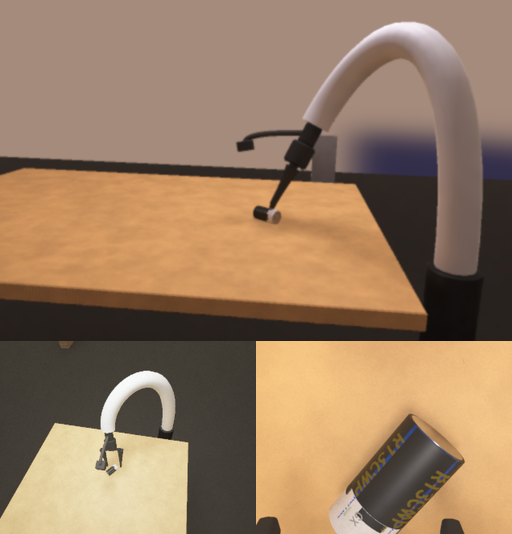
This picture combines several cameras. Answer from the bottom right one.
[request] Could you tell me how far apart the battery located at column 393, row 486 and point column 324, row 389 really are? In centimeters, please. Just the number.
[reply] 6.5
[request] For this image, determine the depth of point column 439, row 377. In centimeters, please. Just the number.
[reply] 15.6
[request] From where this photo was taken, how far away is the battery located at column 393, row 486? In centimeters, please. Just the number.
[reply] 13.6
